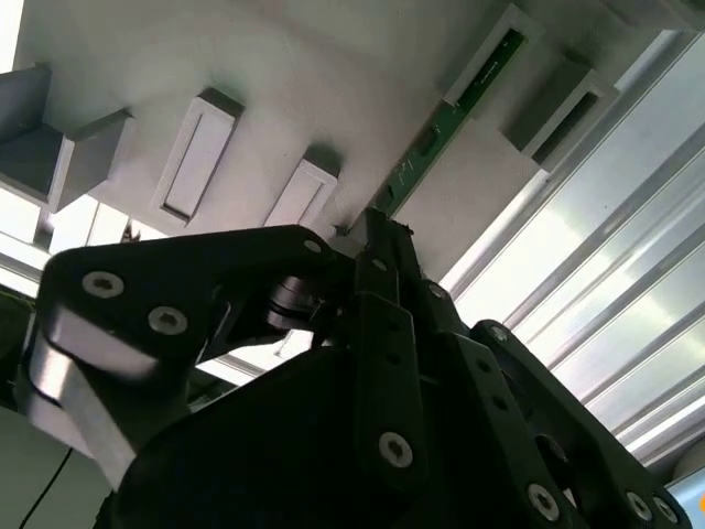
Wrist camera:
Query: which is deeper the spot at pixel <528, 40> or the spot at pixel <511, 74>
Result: spot at pixel <511, 74>
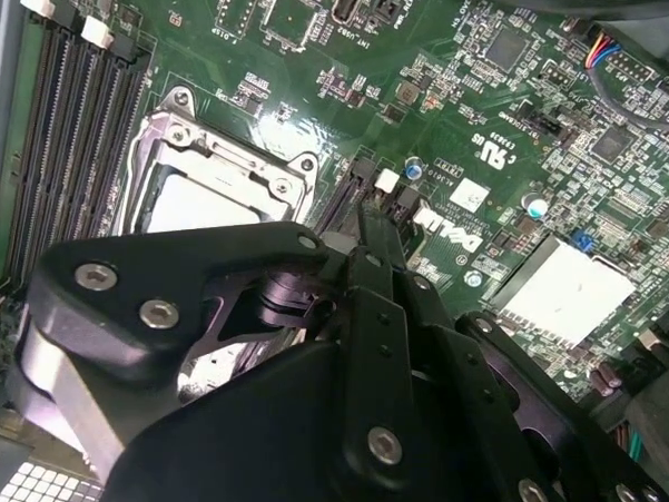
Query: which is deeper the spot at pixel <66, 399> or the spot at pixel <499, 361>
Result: spot at pixel <499, 361>
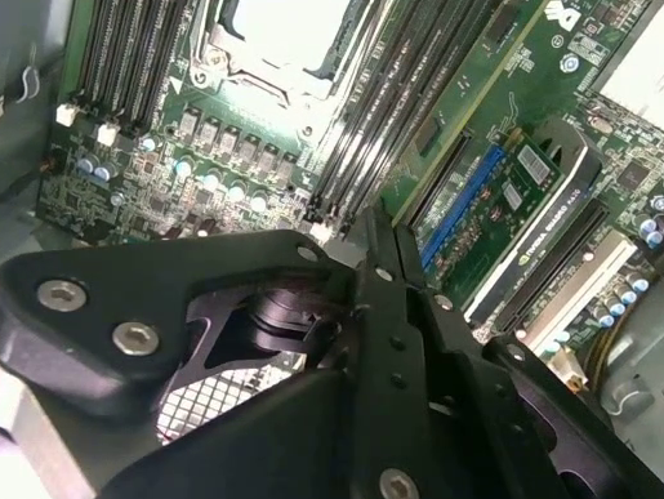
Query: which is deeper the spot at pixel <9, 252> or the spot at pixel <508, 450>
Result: spot at pixel <9, 252>
